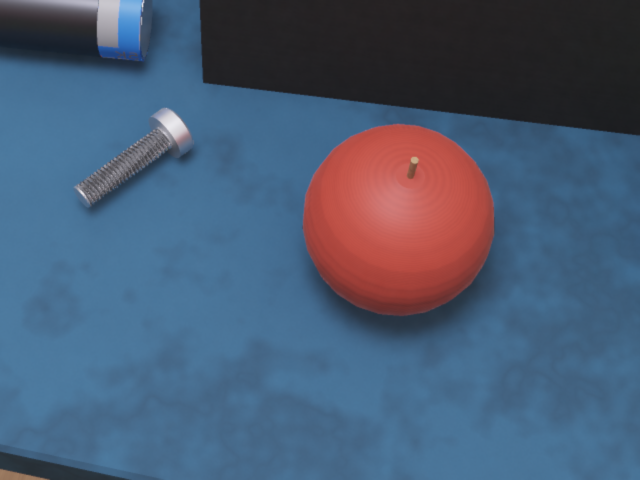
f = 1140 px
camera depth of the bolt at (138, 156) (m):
0.428
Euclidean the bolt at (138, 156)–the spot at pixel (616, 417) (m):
0.199
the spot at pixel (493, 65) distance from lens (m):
0.431
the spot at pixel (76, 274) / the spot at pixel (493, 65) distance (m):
0.175
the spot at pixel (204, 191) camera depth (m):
0.438
